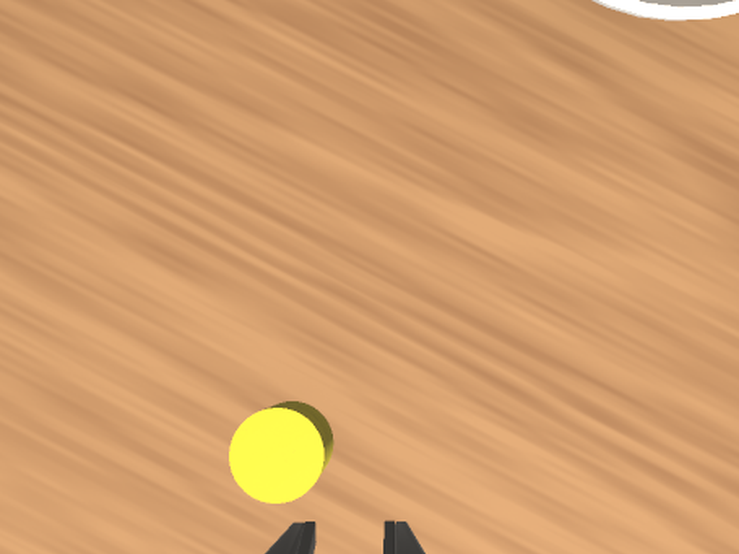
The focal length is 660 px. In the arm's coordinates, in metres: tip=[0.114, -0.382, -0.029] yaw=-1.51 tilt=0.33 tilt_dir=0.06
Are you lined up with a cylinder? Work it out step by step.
Cylinder: at (281, 452)
Where the gripper would land: (363, 487)
Error right in the picture ≈ -0.017 m
Error up in the picture ≈ 0.012 m
Picture right, in the arm's axes = (cos(yaw), sin(yaw)) = (cos(-1.51), sin(-1.51)) = (0.061, -0.998)
Picture up, in the arm's axes = (-sin(yaw), cos(yaw)) = (0.998, 0.061)
Move = error right × picture right + error up × picture up = -0.017 × (0.061, -0.998) + 0.012 × (0.998, 0.061) = (0.011, 0.018) m
Goal = tip + move = (0.114, -0.382) + (0.011, 0.018) = (0.125, -0.364) m
Distance to move = √(0.011² + 0.018²) = 0.021 m
Lined up (within 0.02 m)? 0.021 ≥ 0.02, so no
